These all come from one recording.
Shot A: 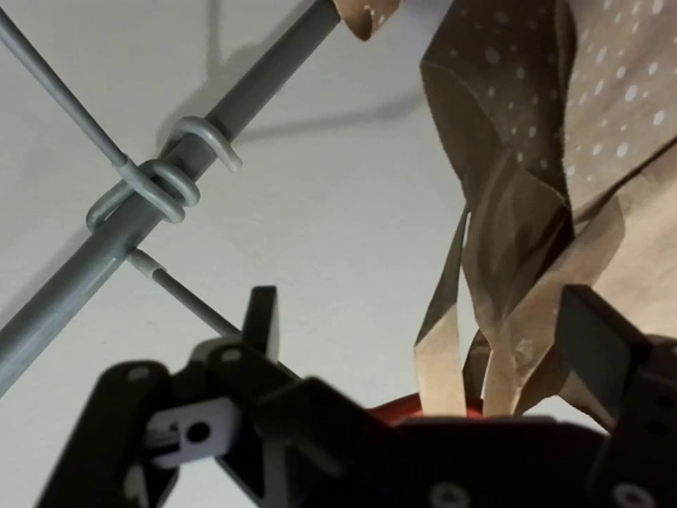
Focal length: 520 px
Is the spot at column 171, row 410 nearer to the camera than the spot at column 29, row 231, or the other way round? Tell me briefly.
I'd say the spot at column 171, row 410.
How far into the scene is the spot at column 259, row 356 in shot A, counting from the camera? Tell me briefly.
I'd estimate 11.5cm.
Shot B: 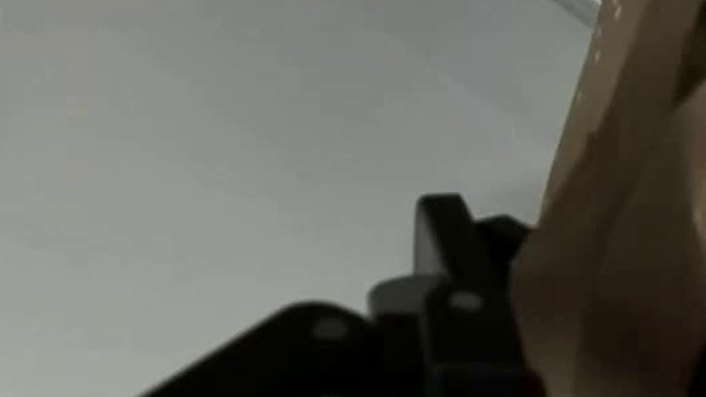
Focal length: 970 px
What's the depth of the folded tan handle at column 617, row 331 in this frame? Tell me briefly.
About 12.6cm from the camera.
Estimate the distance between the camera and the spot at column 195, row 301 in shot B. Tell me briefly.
The depth is 50.9cm.
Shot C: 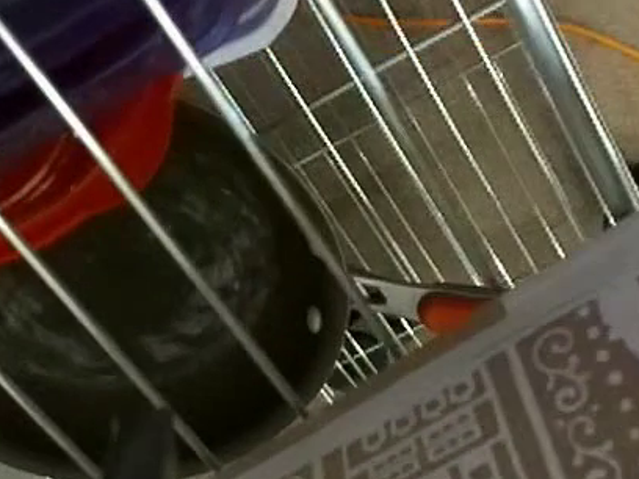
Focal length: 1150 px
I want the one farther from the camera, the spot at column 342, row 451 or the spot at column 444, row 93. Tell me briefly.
The spot at column 444, row 93, I'd say.
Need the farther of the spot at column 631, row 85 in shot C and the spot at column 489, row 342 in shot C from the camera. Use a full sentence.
I'd go with the spot at column 631, row 85 in shot C.
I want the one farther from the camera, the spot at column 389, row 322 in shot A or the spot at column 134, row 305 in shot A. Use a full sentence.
I think the spot at column 389, row 322 in shot A.
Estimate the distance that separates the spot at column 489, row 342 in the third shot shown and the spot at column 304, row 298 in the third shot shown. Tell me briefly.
Approximately 37.4cm.
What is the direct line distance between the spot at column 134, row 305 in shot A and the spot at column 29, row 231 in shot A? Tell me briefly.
It's about 11.2cm.
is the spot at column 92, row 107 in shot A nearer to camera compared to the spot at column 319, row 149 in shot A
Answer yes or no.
yes
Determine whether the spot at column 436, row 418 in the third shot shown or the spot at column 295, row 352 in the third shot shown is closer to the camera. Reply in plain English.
The spot at column 436, row 418 in the third shot shown, it seems.
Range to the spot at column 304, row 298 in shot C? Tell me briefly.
Somewhere near 64.3cm.
